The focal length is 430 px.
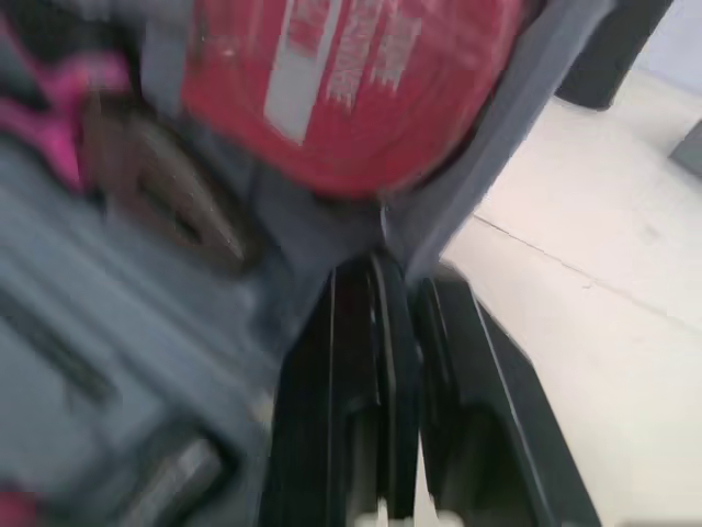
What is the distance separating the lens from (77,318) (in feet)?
0.361

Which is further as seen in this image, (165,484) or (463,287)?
(165,484)

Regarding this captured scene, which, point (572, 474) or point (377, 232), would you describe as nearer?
point (572, 474)

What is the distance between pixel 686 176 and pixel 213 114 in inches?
15.54

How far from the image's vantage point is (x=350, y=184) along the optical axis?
0.071 m

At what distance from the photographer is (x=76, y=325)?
0.109 m

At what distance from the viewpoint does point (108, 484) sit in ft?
0.310

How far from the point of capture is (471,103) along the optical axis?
0.204ft

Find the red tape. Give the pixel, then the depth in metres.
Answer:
(340, 78), 0.065 metres

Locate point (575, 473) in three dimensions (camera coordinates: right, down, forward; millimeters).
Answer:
(28, 27, 53)

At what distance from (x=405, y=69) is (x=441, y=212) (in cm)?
2.2

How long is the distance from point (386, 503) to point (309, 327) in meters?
0.027

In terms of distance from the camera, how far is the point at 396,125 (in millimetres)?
66

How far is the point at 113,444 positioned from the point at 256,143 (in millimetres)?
76

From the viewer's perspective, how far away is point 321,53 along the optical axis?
64 mm

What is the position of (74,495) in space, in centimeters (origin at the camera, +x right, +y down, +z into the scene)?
(-6.0, 5.1, 9.3)

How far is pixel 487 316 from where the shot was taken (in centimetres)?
6.8

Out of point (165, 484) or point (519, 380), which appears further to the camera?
point (165, 484)
